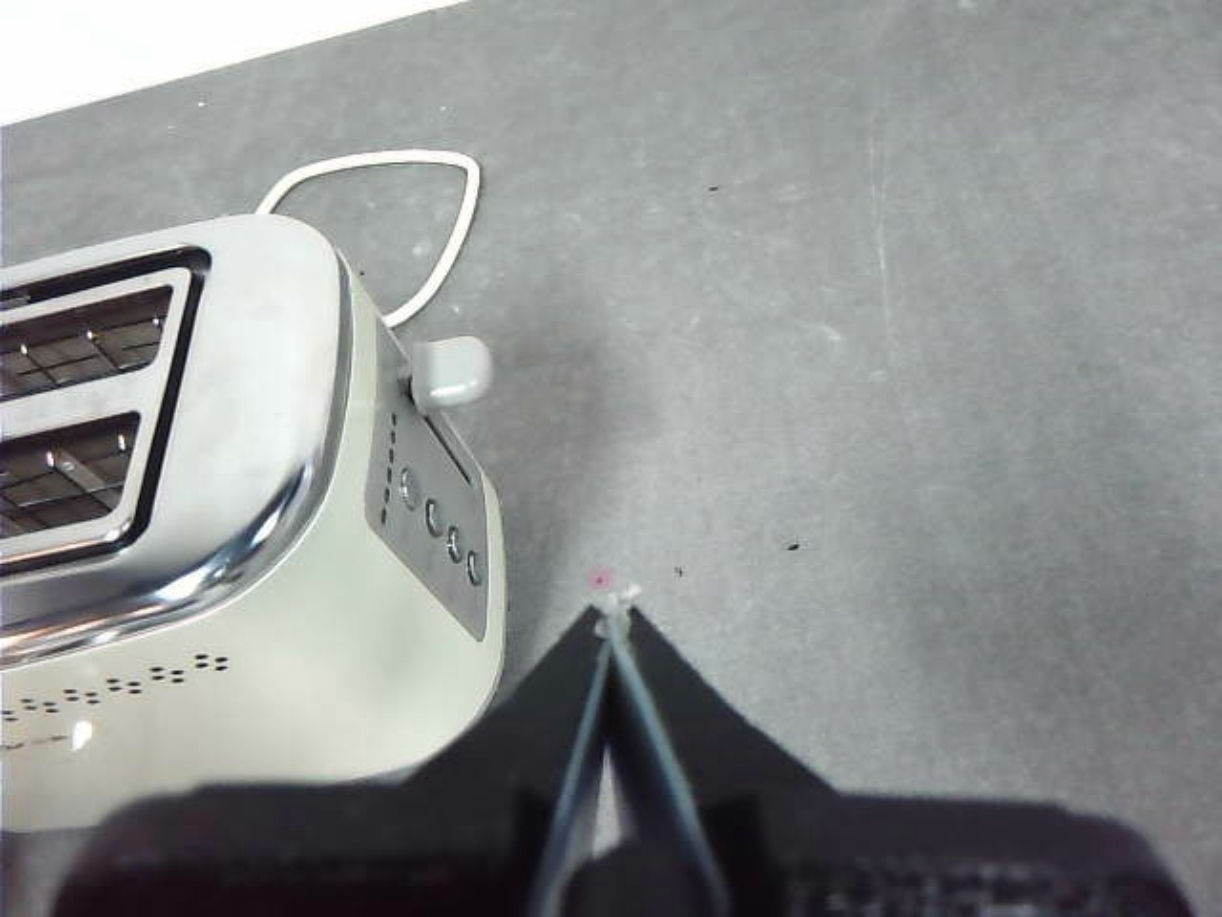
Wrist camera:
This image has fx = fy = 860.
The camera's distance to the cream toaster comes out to 223 mm.
